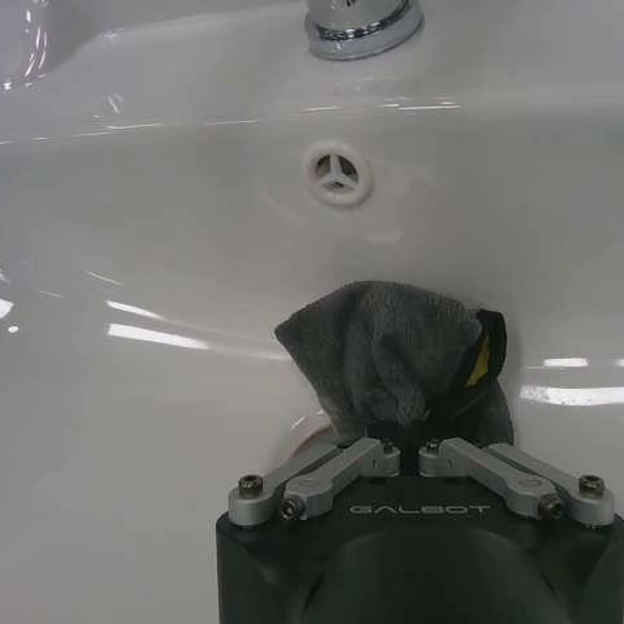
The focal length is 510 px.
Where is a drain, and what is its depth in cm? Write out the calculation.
Position in the image: (338, 174)
Edges: (338, 142), (338, 206)
Size in pixels = 206 − 142 = 64 px
True size ≈ 2.6 cm
Distance from the camera = focal length × true size / size in pixels = 510 × 2.6 / 64 = 20.7 cm
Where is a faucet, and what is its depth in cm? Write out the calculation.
Position in the image: (347, 29)
Edges: (306, 29), (417, 29)
Size in pixels = 417 − 306 = 111 px
True size ≈ 4.6 cm
Distance from the camera = focal length × true size / size in pixels = 510 × 4.6 / 111 = 21.1 cm
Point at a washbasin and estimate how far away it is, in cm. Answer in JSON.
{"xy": [572, 168], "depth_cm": 17.2}
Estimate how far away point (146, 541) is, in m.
0.232
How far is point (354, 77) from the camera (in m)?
0.198
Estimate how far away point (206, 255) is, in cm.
24.5
